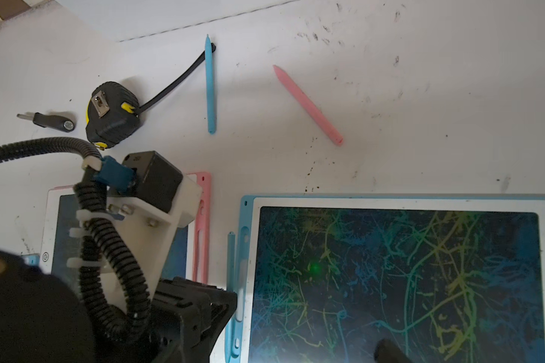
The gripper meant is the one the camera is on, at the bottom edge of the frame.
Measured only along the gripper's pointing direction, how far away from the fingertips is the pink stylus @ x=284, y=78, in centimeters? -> Roughly 25.1cm
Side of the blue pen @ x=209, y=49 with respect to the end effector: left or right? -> Left
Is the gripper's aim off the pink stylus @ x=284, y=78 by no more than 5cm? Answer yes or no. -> No
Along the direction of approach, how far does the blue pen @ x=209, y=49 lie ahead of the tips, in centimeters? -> Roughly 30.1cm
